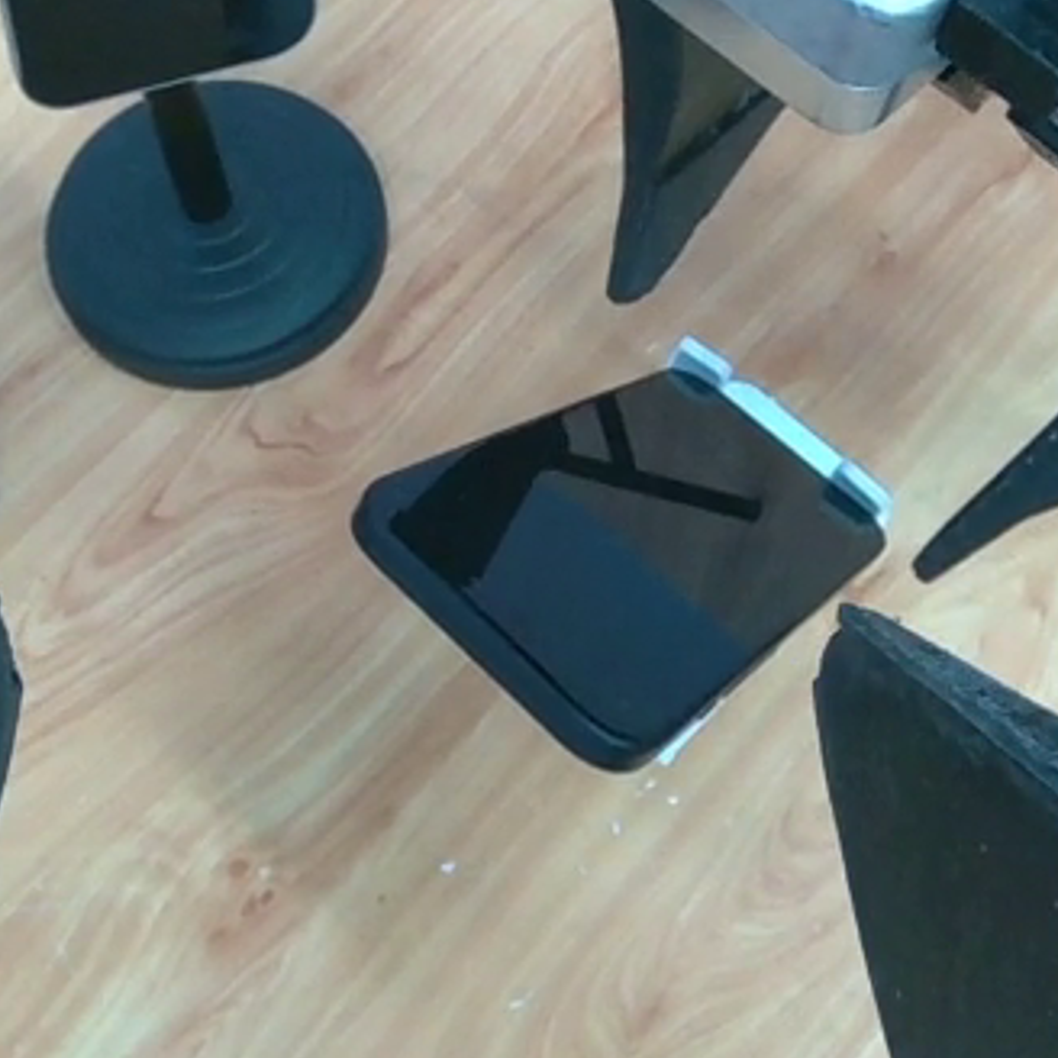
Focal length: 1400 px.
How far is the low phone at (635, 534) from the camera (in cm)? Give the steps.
Real size ≈ 6.7 cm
Edge pixels: (530, 421), (754, 662)
Size in the image = √((754 - 530)² + (662 - 421)²) = 329 px
Distance = focal length · real size / size in the image = 1400 · 6.7 / 329 = 28.5 cm
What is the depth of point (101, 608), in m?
0.421
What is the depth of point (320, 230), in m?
0.447
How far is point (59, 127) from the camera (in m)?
0.490
